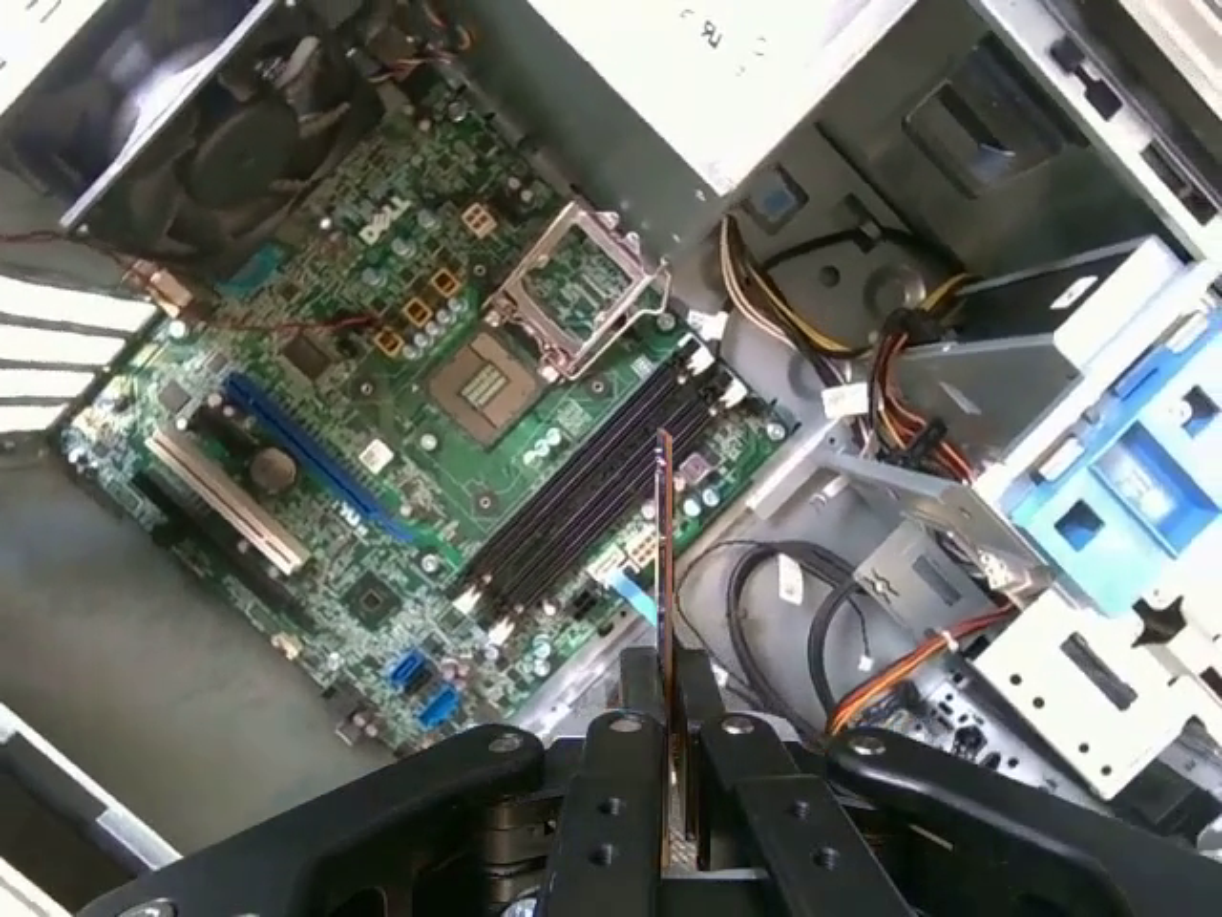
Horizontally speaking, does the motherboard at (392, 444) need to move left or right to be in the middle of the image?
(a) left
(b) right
b
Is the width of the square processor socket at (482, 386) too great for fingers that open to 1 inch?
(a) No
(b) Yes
b
